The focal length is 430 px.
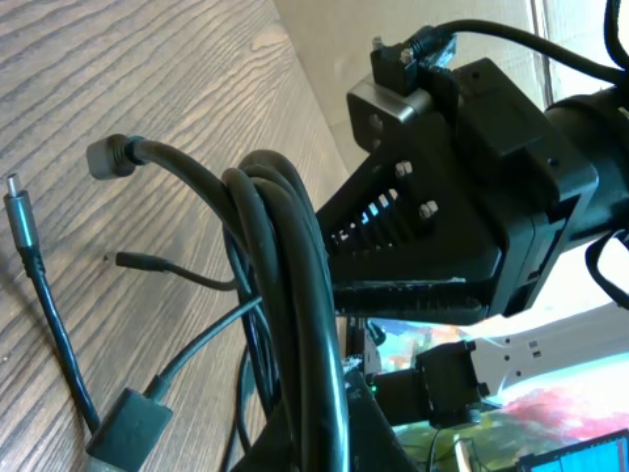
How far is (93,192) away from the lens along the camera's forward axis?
244 millimetres

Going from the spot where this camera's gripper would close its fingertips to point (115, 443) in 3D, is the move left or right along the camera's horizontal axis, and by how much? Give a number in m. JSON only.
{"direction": "left", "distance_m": 0.094}

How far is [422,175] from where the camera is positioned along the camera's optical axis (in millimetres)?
149

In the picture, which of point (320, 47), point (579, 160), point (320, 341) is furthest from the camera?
point (320, 47)

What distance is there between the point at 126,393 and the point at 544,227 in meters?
0.198

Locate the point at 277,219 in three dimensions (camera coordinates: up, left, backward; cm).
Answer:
(0.3, 0.7, -7.8)

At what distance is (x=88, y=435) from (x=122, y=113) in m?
0.196

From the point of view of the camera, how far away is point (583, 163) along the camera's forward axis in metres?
0.119

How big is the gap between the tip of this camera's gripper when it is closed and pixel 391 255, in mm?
59

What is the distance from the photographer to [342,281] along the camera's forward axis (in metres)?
0.147

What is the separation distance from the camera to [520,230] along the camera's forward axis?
12.5 centimetres

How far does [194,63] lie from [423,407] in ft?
1.368

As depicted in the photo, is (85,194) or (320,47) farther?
(320,47)

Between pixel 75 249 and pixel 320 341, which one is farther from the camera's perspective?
pixel 75 249

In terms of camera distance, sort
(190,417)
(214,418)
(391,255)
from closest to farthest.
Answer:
(391,255)
(190,417)
(214,418)

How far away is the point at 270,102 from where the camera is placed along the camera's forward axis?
0.579 m

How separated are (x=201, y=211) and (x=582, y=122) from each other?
0.269 m

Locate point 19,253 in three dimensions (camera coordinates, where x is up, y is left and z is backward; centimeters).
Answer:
(-0.8, 13.1, -19.3)

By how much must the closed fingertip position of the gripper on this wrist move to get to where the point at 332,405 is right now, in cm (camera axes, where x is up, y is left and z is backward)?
(0.8, 0.1, 3.1)

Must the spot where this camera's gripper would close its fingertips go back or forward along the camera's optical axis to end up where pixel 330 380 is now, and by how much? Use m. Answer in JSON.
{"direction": "back", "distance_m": 0.030}

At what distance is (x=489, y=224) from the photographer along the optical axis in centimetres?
13.2

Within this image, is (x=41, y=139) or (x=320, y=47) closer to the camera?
(x=41, y=139)

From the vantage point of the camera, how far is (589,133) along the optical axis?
15.0cm

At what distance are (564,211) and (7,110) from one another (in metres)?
0.243

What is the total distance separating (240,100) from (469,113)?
1.271 feet

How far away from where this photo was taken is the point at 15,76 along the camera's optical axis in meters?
0.219

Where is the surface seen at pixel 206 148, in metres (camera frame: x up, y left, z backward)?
(0.077, 0.095, -0.380)
